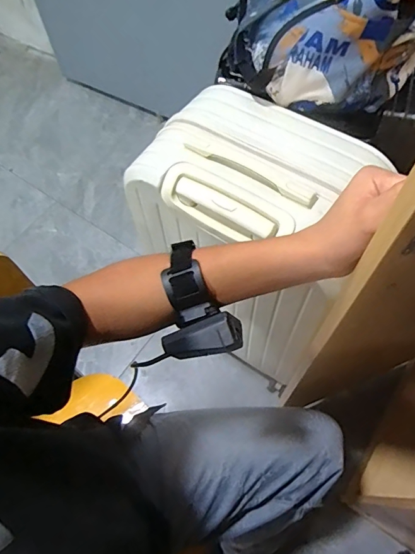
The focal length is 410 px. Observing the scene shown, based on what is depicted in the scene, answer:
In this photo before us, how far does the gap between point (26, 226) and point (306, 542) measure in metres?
1.20

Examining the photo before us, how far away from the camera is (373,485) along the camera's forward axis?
874mm

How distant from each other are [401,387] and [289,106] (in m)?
0.77

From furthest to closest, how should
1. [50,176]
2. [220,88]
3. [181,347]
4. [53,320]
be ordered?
[50,176], [220,88], [181,347], [53,320]

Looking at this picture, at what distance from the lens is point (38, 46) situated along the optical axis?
181.6cm

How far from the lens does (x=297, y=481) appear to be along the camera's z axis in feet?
2.02

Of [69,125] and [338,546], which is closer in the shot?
[338,546]

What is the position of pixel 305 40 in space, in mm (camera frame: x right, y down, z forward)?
(138, -332, 576)

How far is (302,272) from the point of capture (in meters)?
0.35

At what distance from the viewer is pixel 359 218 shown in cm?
30.1

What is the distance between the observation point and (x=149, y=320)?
1.247 feet

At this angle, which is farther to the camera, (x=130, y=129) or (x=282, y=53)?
(x=130, y=129)

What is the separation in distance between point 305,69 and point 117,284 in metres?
0.45

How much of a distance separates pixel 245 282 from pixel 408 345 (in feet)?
2.22

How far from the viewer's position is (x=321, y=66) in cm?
59.5

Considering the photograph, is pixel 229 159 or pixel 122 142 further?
pixel 122 142

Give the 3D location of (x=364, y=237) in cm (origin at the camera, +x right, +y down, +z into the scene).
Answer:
(11.6, -2.9, 30.3)

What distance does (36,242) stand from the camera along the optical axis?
1.33 m

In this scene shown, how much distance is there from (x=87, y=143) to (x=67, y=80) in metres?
0.33

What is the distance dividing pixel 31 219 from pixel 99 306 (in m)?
1.14

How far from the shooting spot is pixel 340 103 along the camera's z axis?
64.6cm

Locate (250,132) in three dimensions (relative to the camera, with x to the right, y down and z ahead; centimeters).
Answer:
(6.6, -22.6, 64.0)

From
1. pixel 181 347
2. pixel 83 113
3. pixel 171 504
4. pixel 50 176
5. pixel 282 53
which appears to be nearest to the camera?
pixel 181 347
